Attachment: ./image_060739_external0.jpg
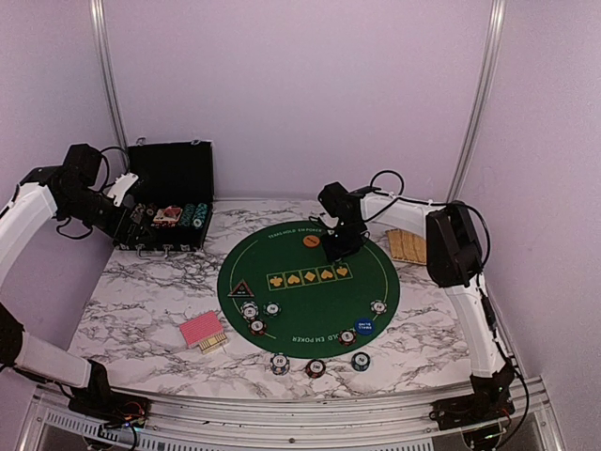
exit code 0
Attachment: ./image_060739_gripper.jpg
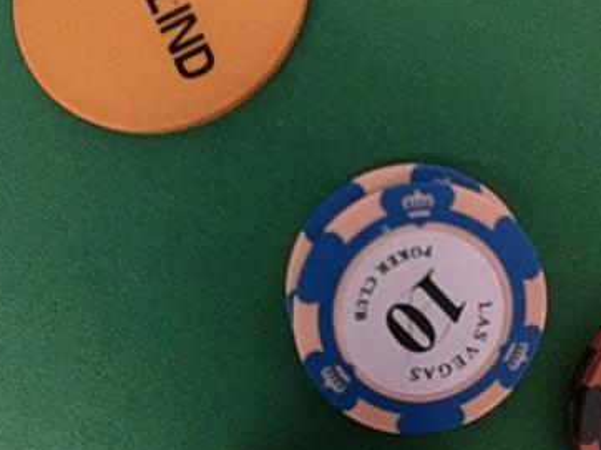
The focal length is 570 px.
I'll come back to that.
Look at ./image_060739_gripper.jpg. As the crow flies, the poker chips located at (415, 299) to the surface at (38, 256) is 6.2 centimeters.
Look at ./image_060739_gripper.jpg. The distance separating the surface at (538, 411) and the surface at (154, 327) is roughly 6.8 centimeters.
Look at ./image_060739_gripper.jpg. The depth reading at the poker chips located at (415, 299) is 8.5 centimeters.
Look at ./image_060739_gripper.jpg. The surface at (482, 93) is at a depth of 8.8 centimeters.
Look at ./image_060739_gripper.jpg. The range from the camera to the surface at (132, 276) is 9.0 centimeters.
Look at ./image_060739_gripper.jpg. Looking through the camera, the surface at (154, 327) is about 9.1 centimeters away.
